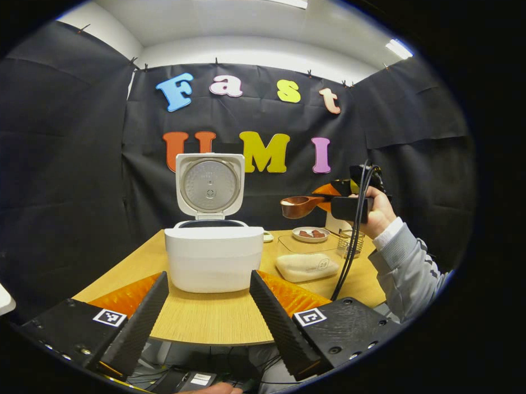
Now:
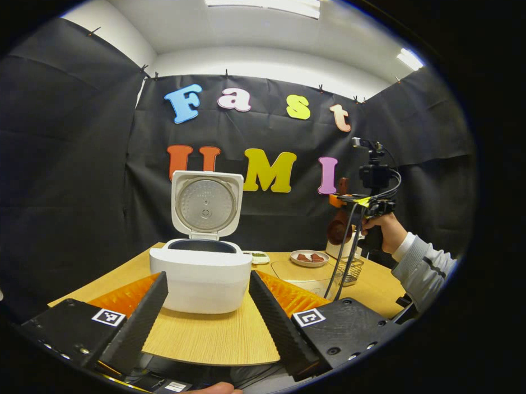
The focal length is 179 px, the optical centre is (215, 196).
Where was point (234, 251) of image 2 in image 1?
[242, 226]
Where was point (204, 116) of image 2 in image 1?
[197, 103]
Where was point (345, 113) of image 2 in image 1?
[334, 96]
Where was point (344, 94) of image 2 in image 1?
[332, 78]
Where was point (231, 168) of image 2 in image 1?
[229, 151]
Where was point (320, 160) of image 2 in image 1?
[313, 140]
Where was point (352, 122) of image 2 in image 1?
[342, 105]
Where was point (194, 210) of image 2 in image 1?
[199, 191]
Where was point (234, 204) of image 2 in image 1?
[237, 183]
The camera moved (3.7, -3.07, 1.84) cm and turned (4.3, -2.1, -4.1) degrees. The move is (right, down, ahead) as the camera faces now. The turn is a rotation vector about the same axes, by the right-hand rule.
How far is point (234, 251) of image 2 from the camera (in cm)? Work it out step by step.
Match in image 1: (242, 226)
Lens distortion: too large to triangulate
Estimated depth ≈ 50.3 cm
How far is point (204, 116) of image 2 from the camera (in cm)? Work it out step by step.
Match in image 1: (197, 103)
Lens distortion: too large to triangulate
Estimated depth ≈ 107.8 cm
